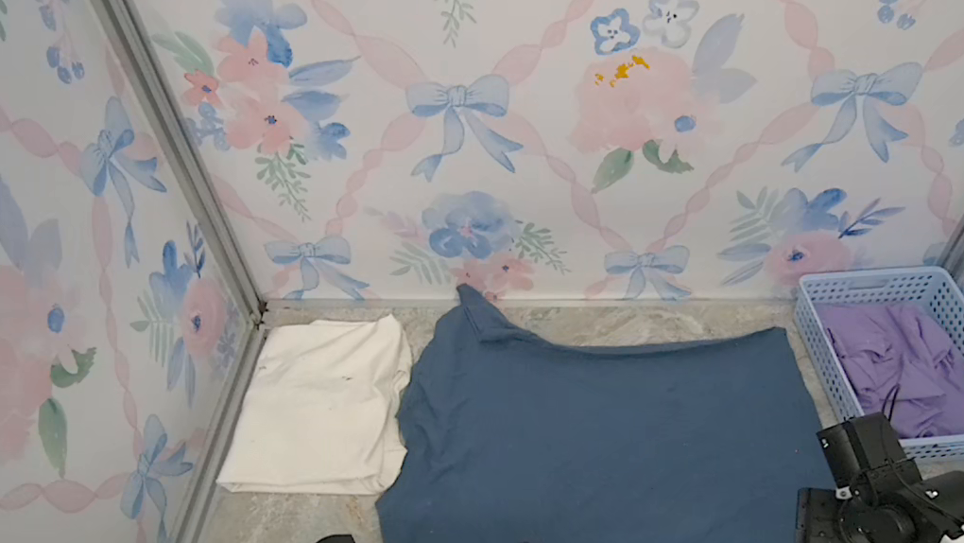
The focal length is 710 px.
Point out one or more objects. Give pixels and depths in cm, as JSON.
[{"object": "purple t-shirt in basket", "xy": [890, 355], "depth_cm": 113.1}]
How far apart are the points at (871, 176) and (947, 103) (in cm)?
13.3
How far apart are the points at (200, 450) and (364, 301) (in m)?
0.36
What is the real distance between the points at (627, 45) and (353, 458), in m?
0.68
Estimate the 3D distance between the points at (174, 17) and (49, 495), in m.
0.60
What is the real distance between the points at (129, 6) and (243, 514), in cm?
66.0
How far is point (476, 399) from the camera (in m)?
1.11
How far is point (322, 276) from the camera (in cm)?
123.3
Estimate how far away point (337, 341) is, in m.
1.16
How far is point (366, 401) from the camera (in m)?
1.07
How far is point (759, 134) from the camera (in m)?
1.02
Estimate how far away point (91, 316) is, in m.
0.85
